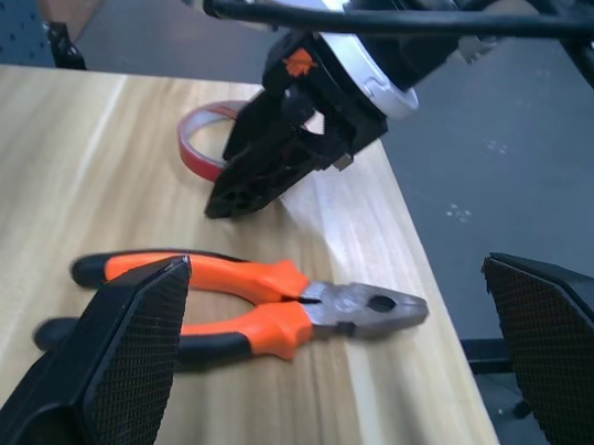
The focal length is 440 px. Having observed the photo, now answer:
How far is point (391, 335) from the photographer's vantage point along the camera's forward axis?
0.197m

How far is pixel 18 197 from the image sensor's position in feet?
0.766

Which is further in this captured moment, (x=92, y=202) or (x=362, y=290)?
(x=92, y=202)

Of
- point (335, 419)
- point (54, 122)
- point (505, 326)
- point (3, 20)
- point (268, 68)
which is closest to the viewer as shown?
point (505, 326)

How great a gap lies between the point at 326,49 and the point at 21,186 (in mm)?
183

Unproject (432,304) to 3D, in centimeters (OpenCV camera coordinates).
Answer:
(6.7, 4.1, 21.3)

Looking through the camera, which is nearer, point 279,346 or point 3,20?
point 279,346

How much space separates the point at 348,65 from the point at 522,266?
116 mm

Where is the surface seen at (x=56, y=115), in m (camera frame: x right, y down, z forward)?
(-0.162, -0.073, 0.293)

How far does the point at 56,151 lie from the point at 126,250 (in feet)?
0.322

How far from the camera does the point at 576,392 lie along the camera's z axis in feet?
0.224

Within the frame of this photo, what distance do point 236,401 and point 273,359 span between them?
2.3 centimetres

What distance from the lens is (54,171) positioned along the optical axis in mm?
252

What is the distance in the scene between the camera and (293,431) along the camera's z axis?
0.160 metres

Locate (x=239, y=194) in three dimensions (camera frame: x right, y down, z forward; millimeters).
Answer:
(-29, -14, 220)

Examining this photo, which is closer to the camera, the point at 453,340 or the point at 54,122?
the point at 453,340

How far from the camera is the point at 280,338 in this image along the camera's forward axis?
0.558ft

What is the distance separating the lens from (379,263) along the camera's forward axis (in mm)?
229

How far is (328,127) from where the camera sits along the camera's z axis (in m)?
0.194

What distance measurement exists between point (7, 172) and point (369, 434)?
0.776 feet

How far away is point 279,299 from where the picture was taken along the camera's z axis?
18.6 cm

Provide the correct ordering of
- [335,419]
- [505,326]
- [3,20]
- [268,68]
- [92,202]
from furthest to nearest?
1. [3,20]
2. [92,202]
3. [268,68]
4. [335,419]
5. [505,326]

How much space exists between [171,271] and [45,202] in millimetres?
180
